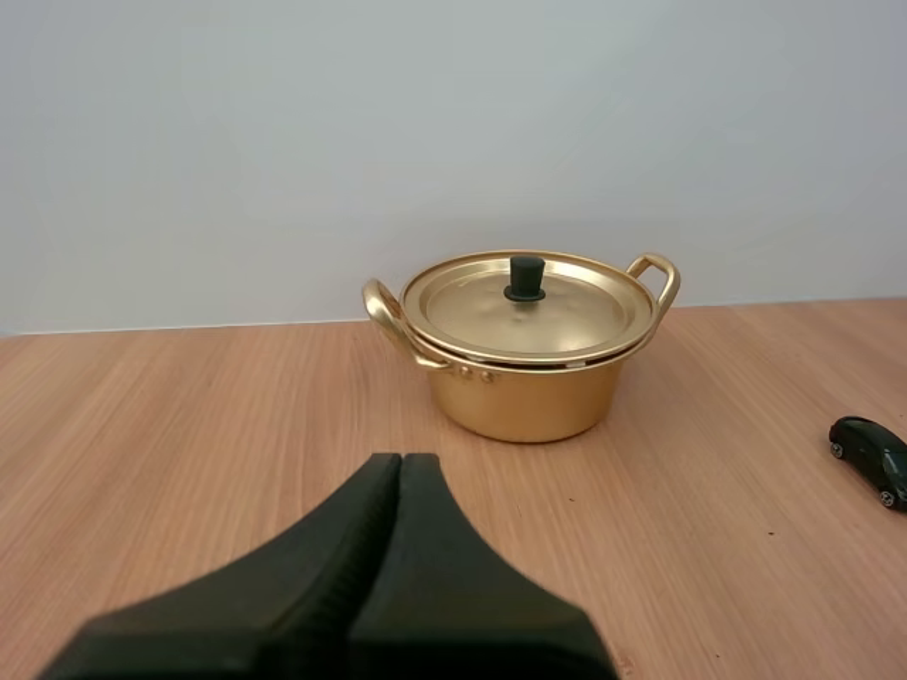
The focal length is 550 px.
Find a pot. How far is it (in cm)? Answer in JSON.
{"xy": [520, 336], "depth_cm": 33.5}
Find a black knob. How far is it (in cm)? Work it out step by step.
Position in the image: (527, 268)
Edge pixels: (525, 257), (525, 301)
Size in the image = 301 − 257 = 44 px
Real size ≈ 3.0 cm
Depth = focal length × real size ÷ size in the image = 550 × 3.0 ÷ 44 = 37.5 cm
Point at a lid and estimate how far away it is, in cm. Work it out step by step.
Position in the image: (508, 305)
Edge pixels: (404, 307), (655, 307)
Size in the image = 655 − 404 = 251 px
Real size ≈ 16.6 cm
Depth = focal length × real size ÷ size in the image = 550 × 16.6 ÷ 251 = 36.4 cm
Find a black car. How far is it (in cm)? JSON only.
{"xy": [860, 442], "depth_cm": 32.4}
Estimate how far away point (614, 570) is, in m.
0.27
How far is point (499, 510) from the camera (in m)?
0.30
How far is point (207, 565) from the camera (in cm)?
26.9
